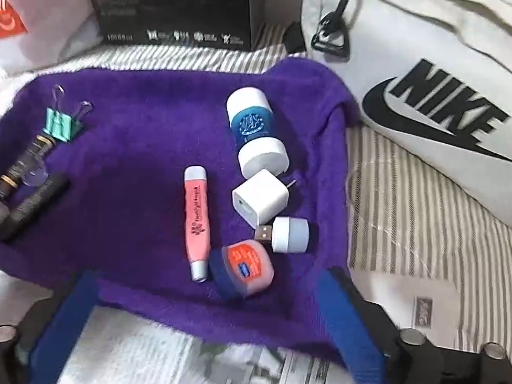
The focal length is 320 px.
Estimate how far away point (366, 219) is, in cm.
22.3
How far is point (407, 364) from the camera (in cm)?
6.1
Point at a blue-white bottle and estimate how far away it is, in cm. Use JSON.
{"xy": [253, 132], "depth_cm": 23.3}
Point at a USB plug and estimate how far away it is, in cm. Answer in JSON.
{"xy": [286, 233], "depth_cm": 19.8}
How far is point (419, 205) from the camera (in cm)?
22.2
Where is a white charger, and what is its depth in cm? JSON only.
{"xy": [258, 198], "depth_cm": 21.0}
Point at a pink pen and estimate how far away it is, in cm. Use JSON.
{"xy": [196, 222], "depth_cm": 22.0}
